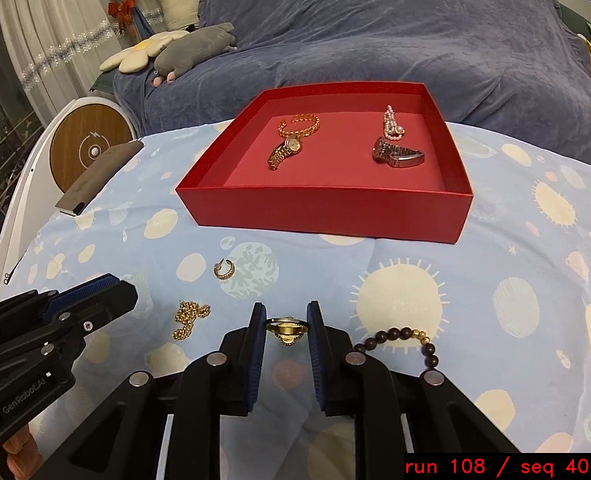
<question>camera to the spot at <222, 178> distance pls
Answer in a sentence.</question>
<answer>The range from the camera to the spot at <222, 178> is 28.0 centimeters.</answer>
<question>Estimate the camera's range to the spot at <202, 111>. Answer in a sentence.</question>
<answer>The picture puts the spot at <202, 111> at a depth of 86.5 centimeters.</answer>
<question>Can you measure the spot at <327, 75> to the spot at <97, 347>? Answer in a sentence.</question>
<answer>Between the spot at <327, 75> and the spot at <97, 347>, the distance is 81.2 centimeters.</answer>
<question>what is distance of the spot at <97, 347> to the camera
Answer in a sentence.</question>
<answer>The camera is separated from the spot at <97, 347> by 17.5 centimeters.</answer>
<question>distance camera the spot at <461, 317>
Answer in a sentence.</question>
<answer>The camera's distance to the spot at <461, 317> comes out to 14.3 centimeters.</answer>
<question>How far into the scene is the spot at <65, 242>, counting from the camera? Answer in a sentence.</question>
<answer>From where the picture was taken, the spot at <65, 242> is about 30.4 centimeters away.</answer>
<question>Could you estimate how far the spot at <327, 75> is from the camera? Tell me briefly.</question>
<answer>The depth at the spot at <327, 75> is 65.6 centimeters.</answer>
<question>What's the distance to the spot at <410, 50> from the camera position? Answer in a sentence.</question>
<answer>The spot at <410, 50> has a depth from the camera of 56.9 centimeters.</answer>
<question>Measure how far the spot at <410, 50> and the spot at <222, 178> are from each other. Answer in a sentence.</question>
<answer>The distance from the spot at <410, 50> to the spot at <222, 178> is 72.0 centimeters.</answer>
